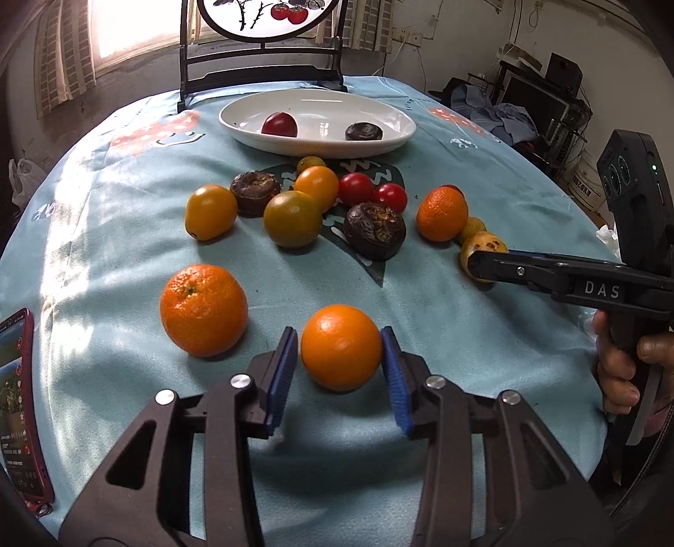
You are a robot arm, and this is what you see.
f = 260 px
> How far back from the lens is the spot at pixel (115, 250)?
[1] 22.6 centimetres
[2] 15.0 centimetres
2
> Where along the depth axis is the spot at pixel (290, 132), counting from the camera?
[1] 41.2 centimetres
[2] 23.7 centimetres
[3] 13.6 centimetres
2
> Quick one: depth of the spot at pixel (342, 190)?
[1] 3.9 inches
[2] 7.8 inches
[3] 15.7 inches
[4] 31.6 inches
2
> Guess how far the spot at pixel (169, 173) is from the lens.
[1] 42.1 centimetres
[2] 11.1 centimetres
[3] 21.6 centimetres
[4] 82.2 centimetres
3
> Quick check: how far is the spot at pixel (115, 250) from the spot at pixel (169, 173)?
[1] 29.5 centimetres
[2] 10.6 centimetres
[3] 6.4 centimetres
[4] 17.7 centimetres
2
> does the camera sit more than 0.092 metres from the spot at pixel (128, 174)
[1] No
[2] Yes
2
